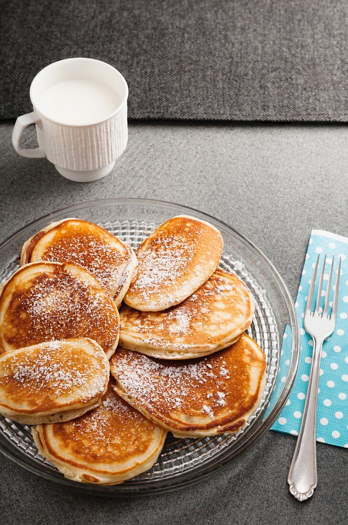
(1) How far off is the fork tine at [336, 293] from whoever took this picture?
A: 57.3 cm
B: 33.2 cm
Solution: A
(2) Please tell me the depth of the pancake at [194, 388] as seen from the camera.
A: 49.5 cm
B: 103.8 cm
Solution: A
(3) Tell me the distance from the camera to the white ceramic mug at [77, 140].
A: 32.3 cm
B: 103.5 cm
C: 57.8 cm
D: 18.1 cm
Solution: C
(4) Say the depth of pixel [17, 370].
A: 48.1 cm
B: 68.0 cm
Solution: A
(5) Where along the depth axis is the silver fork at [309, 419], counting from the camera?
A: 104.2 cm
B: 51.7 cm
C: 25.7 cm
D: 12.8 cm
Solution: B
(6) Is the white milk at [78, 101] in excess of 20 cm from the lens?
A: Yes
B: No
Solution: A
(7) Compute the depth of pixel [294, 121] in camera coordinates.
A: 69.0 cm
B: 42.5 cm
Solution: A
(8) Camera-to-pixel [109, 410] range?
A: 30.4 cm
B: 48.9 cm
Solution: B
